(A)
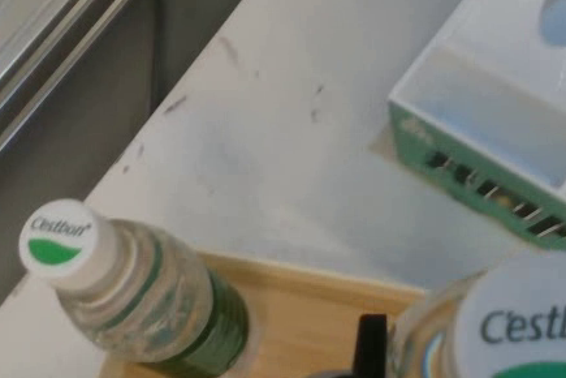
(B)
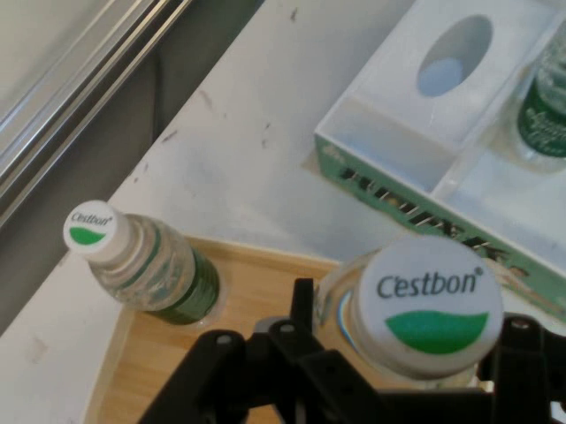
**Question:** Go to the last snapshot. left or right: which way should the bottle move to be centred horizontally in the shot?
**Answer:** Right.

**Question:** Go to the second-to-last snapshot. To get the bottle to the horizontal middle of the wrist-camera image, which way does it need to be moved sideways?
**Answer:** Right.

